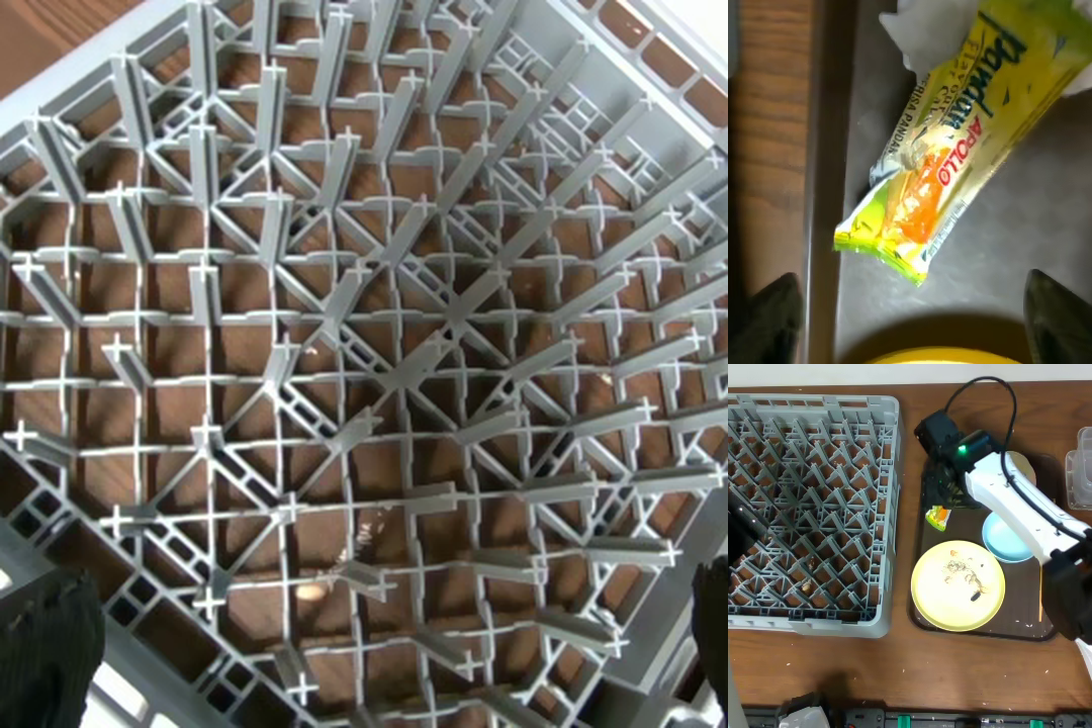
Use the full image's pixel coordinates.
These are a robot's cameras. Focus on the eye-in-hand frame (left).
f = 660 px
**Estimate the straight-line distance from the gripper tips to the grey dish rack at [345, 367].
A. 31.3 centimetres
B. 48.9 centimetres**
A

